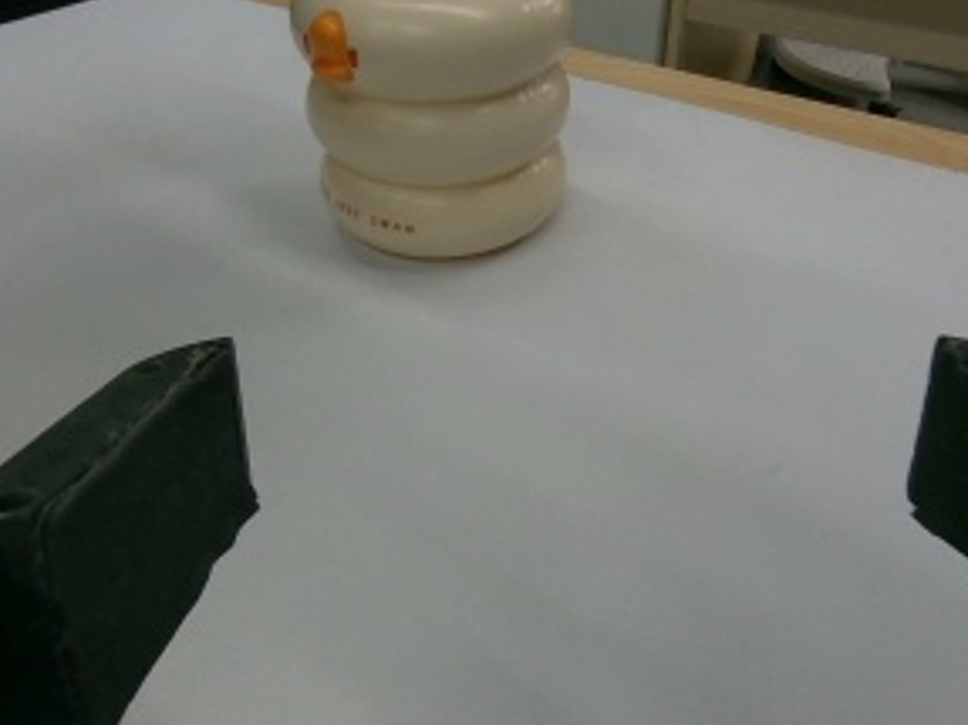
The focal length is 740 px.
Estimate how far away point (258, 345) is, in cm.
25.5
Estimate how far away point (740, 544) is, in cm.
19.3
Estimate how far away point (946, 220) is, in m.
0.313
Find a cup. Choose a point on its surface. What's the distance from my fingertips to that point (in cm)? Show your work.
Where the fingertips would meet: at (572, 362), depth: about 11.2 cm
Cup: at (433, 102), depth: about 25.0 cm
Forward = object depth - fingertip depth = 25.0 - 11.2 = 13.8 cm
Right of the fingertips: about -3.6 cm
Down from the fingertips: about -8.0 cm
Distance = sqrt(forward^2 + right^2 + down^2) = sqrt(13.8^2 + (-3.6)^2 + (-8.0)^2) = 16.4 cm
